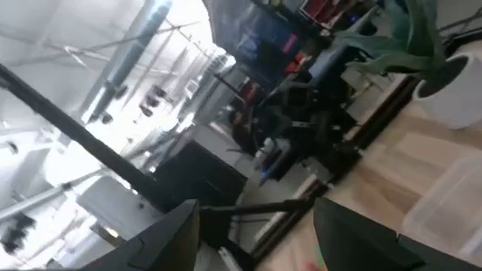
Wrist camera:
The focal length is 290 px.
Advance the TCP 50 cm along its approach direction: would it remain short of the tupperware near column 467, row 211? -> Nope.
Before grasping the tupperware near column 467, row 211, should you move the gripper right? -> Yep.
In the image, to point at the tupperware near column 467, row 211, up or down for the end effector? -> Down.
